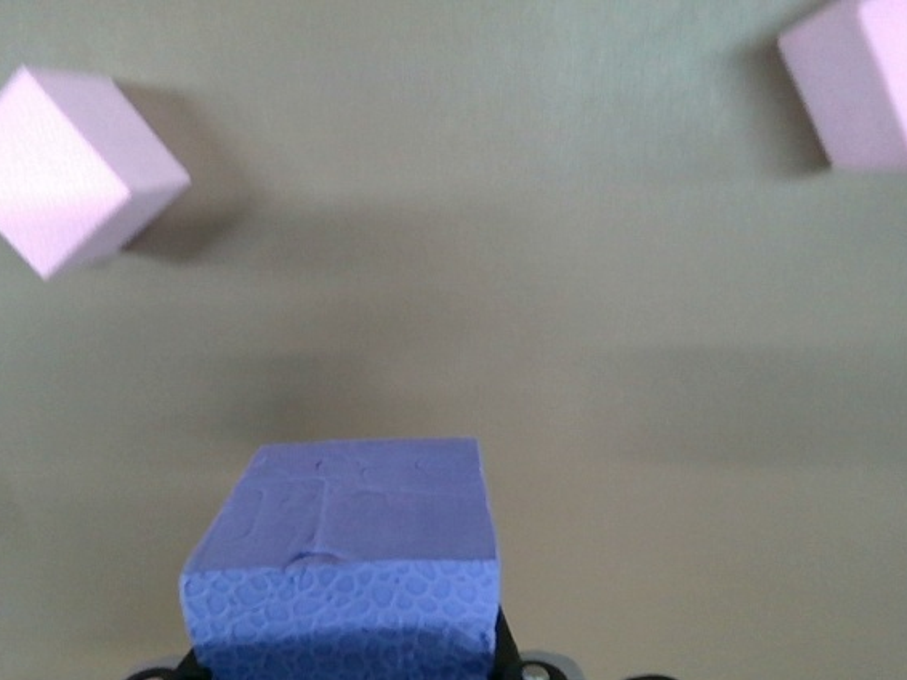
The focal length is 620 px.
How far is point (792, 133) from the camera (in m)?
0.27
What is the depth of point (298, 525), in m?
0.12
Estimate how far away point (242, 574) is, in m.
0.11
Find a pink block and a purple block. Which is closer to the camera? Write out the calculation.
Pink block: at (58, 161), depth ≈ 25.0 cm
Purple block: at (340, 584), depth ≈ 11.0 cm
Comparison: 11.0 < 25.0
Closer: purple block
